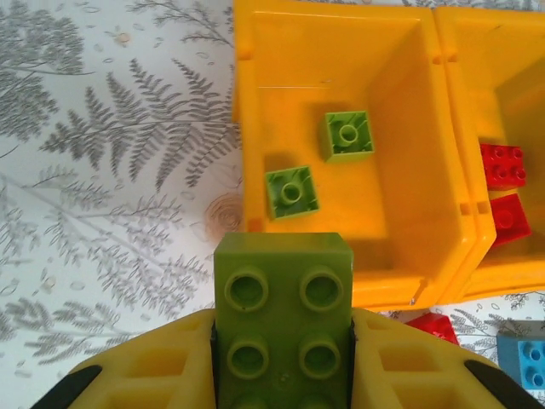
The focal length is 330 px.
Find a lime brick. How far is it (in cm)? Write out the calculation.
Location: (283, 290)
Edge pixels: (215, 320), (352, 320)
Size in pixels = 352 - 215 = 137 px
Actual size: about 3.3 cm
Distance from the camera = focal length * actual size / size in pixels = 330 * 3.3 / 137 = 7.9 cm
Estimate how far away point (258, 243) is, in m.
0.086
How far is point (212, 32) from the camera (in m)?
0.257
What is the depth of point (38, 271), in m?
0.208
